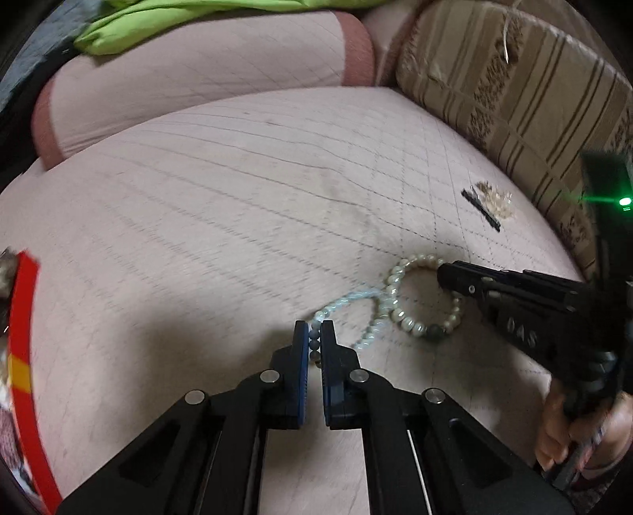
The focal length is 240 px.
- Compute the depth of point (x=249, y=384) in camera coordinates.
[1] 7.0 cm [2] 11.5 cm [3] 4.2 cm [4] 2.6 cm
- [1]
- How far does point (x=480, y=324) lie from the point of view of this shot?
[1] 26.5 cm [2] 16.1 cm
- [2]
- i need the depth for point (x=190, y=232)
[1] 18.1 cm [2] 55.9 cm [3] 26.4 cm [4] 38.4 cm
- [1]
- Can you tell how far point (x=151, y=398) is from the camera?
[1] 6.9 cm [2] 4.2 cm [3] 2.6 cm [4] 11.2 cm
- [4]
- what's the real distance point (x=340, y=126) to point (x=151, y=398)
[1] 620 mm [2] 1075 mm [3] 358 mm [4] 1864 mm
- [3]
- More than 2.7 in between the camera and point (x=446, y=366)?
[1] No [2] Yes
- [2]
